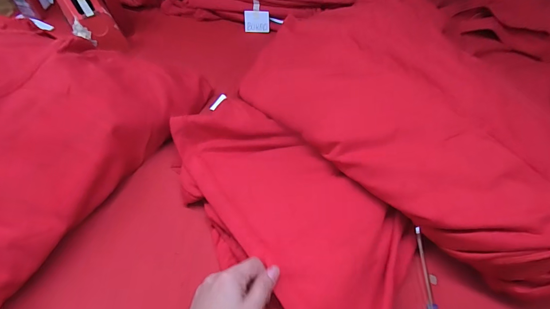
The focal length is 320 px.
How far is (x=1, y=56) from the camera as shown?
42.6cm

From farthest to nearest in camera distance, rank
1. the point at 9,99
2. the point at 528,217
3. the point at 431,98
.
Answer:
the point at 9,99, the point at 431,98, the point at 528,217

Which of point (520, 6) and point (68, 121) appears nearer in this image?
point (68, 121)

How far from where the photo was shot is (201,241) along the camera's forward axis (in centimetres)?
42.8

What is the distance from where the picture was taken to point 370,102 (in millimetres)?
402

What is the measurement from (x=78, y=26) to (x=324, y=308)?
61.0cm

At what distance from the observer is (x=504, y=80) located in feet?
1.293

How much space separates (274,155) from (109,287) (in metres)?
0.269

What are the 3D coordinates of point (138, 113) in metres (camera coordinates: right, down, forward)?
(-0.201, -0.061, 0.466)

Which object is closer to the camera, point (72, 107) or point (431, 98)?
point (431, 98)

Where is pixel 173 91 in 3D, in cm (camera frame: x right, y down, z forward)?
(-16.2, -10.1, 50.7)

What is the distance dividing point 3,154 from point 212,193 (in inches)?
9.88

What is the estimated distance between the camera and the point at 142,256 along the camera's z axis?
41.3 cm

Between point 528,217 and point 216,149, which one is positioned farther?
point 216,149

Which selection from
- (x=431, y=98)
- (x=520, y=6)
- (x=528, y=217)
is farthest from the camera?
(x=520, y=6)

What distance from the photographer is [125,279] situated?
1.306 feet

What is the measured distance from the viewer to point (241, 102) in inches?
19.95

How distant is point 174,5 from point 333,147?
1.752 ft

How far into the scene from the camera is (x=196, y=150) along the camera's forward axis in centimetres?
46.4

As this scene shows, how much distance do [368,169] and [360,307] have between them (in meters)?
0.159

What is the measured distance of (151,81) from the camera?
493 mm

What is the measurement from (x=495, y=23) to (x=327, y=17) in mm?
308

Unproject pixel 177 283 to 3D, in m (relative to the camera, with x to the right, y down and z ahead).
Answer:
(-0.122, 0.161, 0.397)
